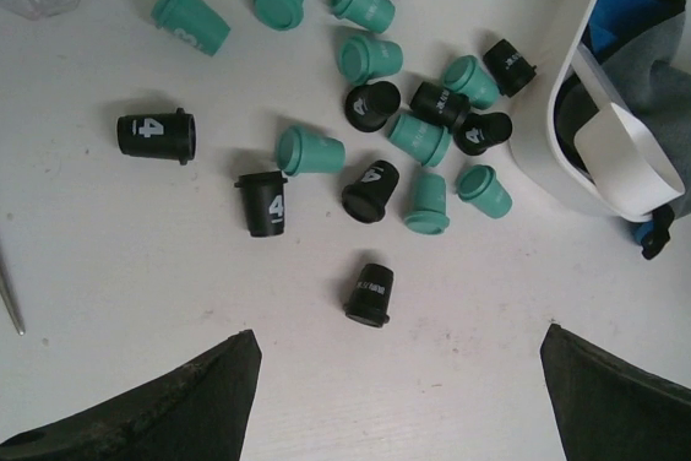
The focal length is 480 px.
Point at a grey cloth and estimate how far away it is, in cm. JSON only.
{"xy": [679, 108], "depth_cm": 42.8}
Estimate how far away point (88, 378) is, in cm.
31.0
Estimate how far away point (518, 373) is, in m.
0.446
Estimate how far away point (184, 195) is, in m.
0.332
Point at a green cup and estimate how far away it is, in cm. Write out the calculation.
Position in the image: (181, 12)
Endpoints: (180, 37), (203, 1)
Size in the image = sqrt((203 - 180)^2 + (37 - 1)^2) = 43 px
Physical size ≈ 2.7 cm
Distance from the camera = focal length * physical size / size in the image = 480 * 2.7 / 43 = 30.1 cm
